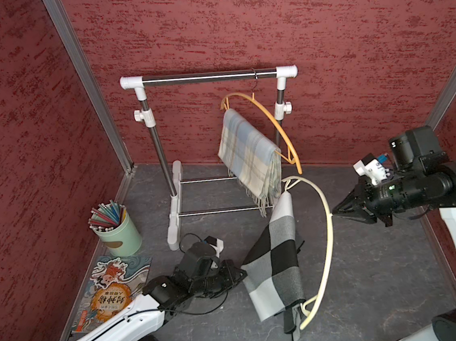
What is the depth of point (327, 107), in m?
1.054
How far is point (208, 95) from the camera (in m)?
1.015
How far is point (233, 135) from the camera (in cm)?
93.3
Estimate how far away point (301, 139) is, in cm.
117.5
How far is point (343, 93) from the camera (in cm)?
100.7
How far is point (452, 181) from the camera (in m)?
0.399
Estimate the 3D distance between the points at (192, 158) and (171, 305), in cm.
78.3
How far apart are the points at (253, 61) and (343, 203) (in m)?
0.571
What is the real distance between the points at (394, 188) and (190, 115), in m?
0.801
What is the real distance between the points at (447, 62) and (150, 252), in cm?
114.3
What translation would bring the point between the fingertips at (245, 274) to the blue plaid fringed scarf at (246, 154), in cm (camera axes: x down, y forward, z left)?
-34.6, 12.4, -0.1
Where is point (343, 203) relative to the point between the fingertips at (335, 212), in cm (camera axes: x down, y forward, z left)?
-2.0, -2.0, -1.3
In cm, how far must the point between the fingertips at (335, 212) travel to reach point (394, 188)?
14.4
